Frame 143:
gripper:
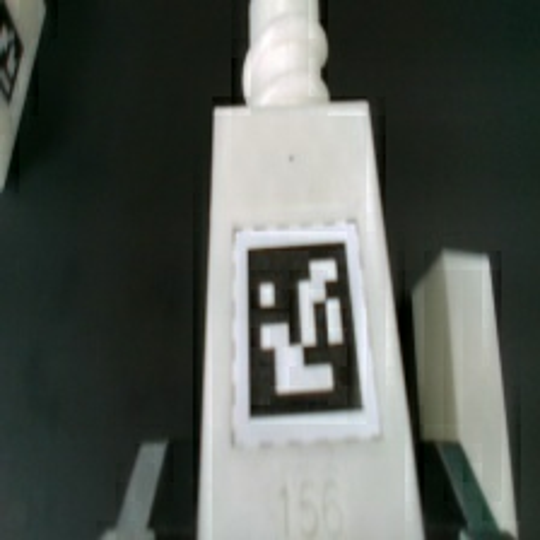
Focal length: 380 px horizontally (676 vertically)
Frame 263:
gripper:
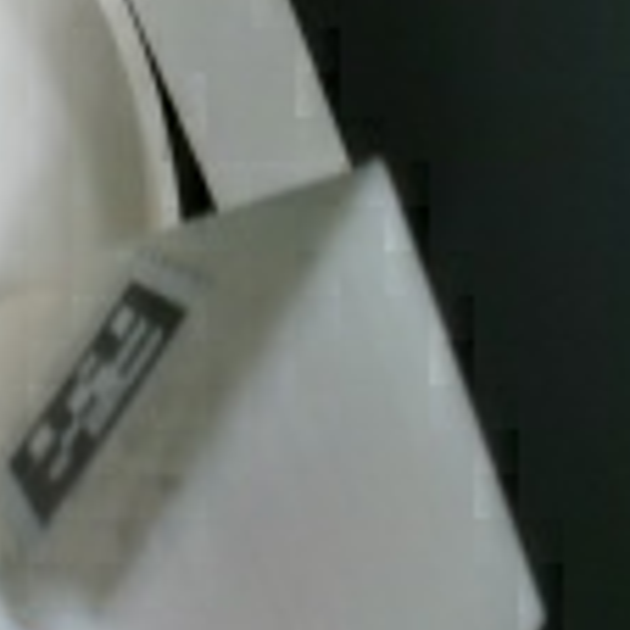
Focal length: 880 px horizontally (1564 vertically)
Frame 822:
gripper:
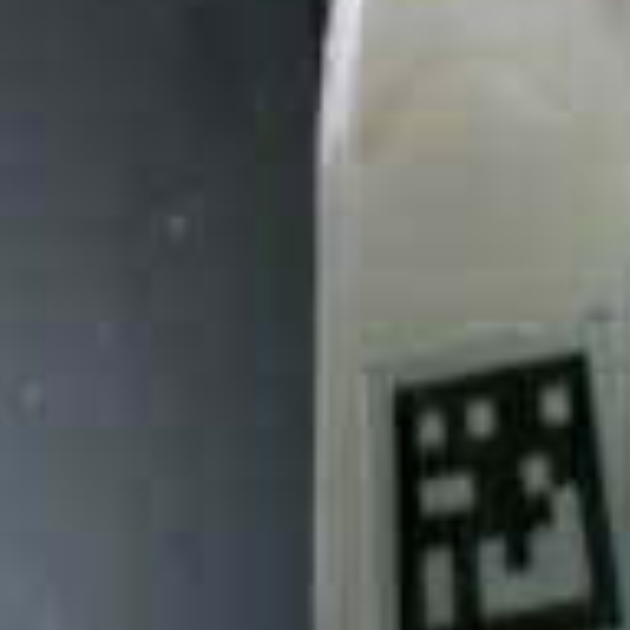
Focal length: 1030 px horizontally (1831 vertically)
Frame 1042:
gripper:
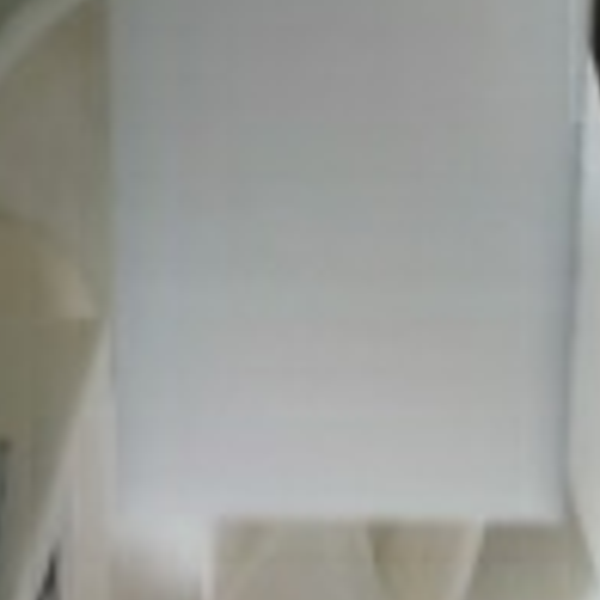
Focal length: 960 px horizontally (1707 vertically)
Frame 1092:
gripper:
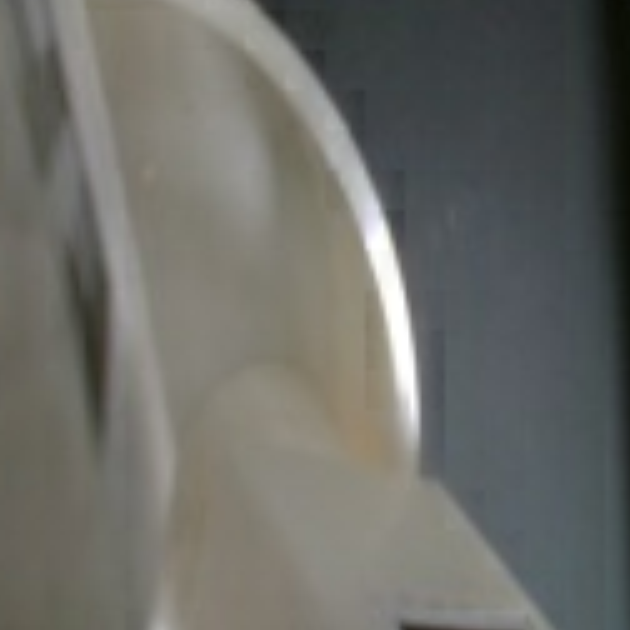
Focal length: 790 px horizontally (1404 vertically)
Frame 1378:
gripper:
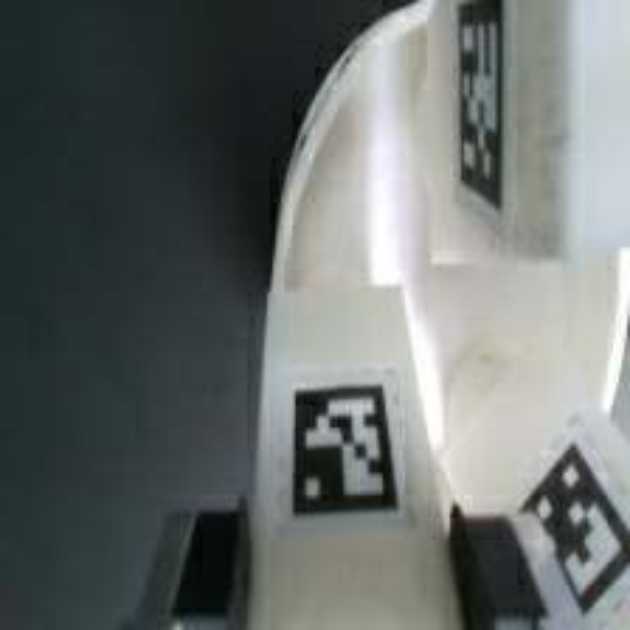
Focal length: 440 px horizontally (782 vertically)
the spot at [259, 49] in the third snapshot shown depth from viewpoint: 6.0 inches.
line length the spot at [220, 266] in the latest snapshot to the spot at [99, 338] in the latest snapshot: 1.6 inches.
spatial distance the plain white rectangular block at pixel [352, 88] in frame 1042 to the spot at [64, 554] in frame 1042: 3.0 inches.
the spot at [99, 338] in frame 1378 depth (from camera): 5.7 inches.
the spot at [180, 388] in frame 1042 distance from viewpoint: 2.9 inches.
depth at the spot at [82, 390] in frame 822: 6.6 inches.
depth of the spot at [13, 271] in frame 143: 6.5 inches.
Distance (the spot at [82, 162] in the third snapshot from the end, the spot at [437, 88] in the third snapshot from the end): 4.0 inches.
